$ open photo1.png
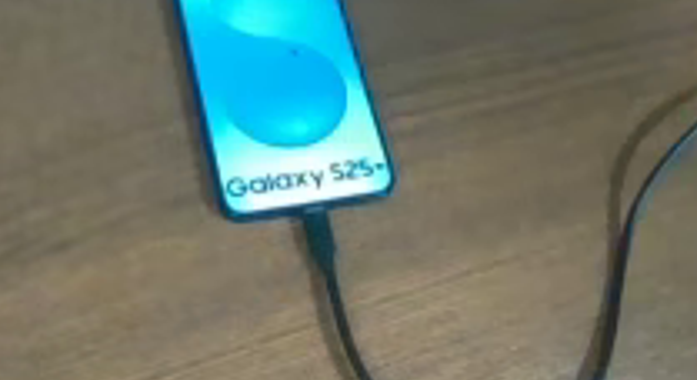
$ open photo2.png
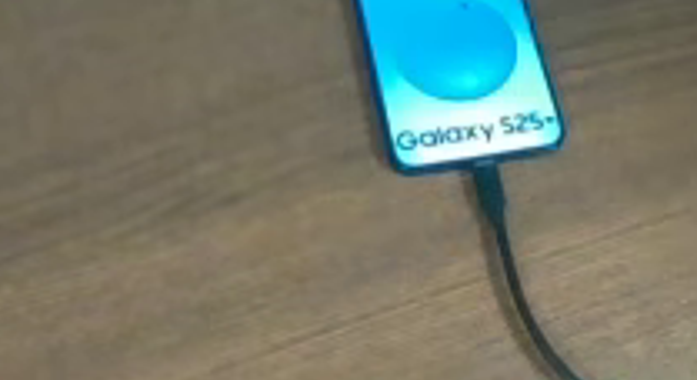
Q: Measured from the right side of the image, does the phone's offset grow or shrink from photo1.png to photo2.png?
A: shrink
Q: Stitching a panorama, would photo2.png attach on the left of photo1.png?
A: yes
